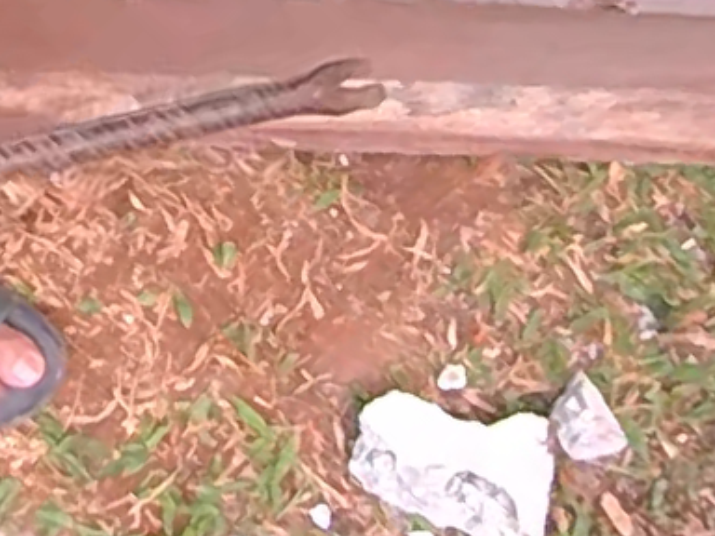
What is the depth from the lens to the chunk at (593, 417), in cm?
77.3
